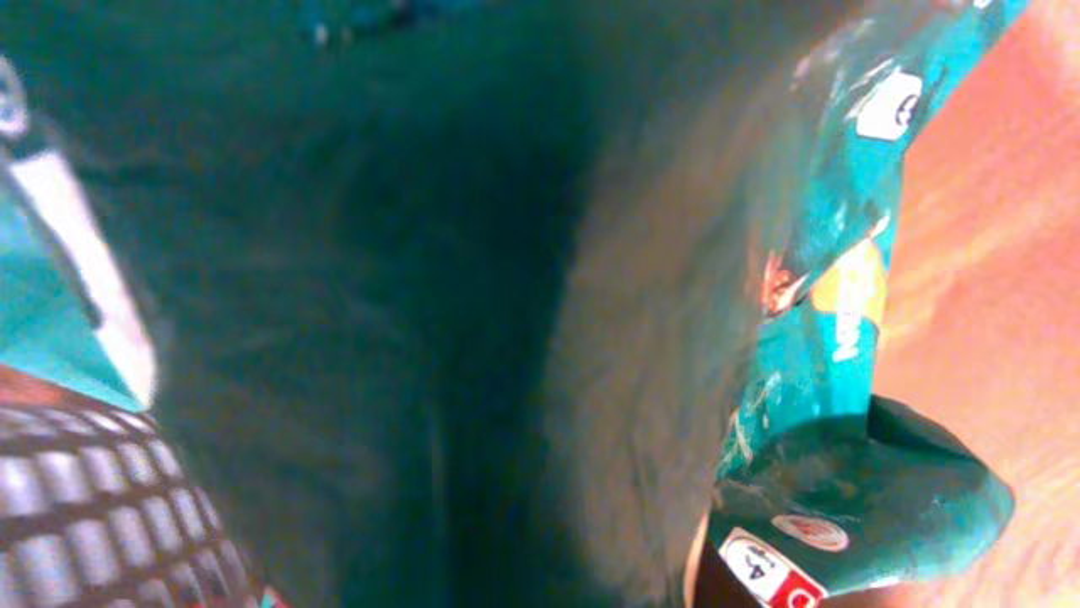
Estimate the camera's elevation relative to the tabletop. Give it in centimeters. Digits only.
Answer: 37.9
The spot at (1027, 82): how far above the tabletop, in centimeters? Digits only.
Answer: 0.0
